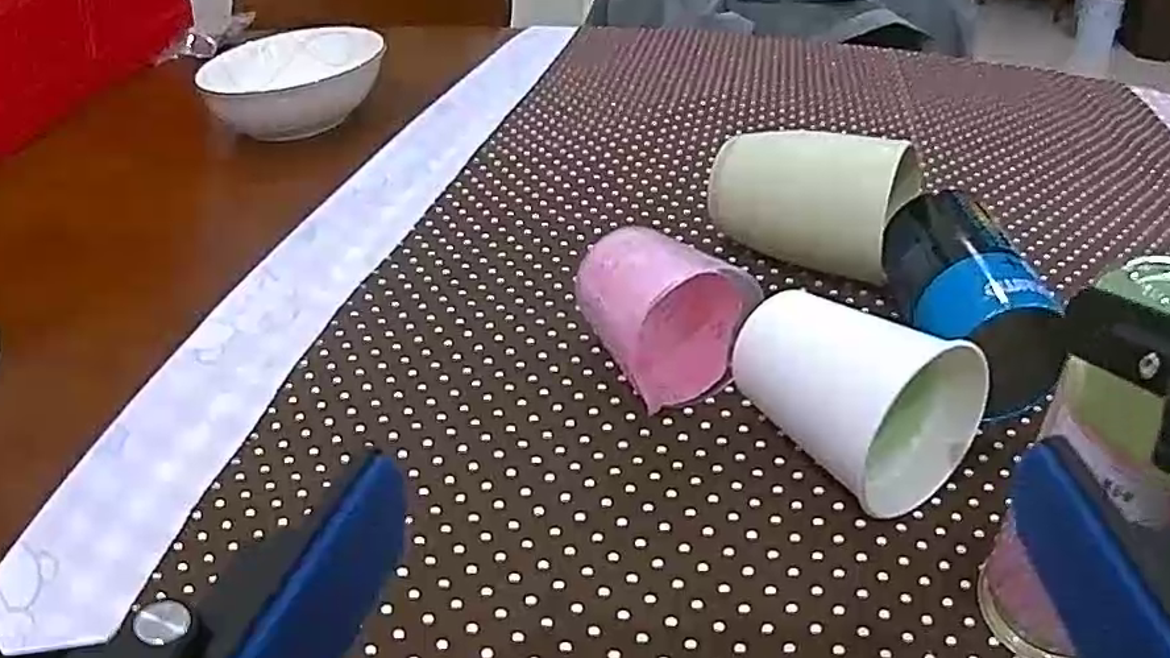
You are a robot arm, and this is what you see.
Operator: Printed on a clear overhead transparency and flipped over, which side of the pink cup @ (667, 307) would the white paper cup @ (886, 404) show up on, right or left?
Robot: left
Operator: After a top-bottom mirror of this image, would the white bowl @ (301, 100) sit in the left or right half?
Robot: left
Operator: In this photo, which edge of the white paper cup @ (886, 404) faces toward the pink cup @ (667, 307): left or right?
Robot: left
